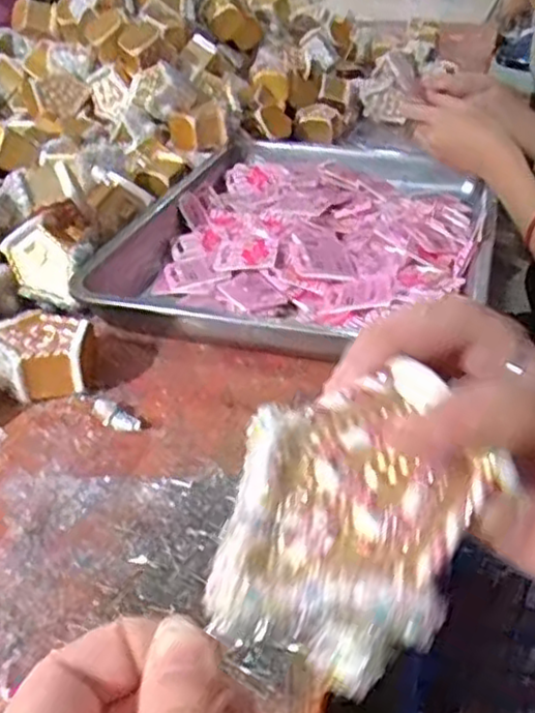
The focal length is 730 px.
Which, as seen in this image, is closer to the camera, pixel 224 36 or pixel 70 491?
pixel 70 491

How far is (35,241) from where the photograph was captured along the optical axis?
0.636 m

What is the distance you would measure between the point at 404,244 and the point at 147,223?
0.260 metres

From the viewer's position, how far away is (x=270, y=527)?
186 millimetres

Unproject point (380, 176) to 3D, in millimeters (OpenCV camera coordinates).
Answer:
(139, -222, 891)

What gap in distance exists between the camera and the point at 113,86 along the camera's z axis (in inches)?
37.70

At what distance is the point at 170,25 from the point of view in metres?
0.986

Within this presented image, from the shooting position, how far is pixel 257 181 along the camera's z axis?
0.856m

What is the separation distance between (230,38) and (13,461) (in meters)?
0.830

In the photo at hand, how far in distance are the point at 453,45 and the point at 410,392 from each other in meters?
1.550

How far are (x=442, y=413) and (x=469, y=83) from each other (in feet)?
2.648

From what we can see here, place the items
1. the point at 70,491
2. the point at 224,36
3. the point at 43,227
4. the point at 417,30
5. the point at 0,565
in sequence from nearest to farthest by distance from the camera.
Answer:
the point at 0,565
the point at 70,491
the point at 43,227
the point at 224,36
the point at 417,30

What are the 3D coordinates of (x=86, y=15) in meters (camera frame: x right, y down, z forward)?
(-0.249, -0.470, 0.998)

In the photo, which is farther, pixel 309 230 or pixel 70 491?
pixel 309 230

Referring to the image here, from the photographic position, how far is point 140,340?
640 mm

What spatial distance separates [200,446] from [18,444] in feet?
0.424

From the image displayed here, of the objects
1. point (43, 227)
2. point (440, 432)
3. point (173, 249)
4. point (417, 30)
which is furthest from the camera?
point (417, 30)

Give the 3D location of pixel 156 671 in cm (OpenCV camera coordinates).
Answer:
(-2.7, 7.8, 18.6)

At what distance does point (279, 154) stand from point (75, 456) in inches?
21.19

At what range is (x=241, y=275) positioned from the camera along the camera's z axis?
68.5 centimetres

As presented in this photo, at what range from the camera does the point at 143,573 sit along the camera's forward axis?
417 mm

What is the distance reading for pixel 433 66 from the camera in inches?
51.29

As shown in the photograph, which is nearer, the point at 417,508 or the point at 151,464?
the point at 417,508
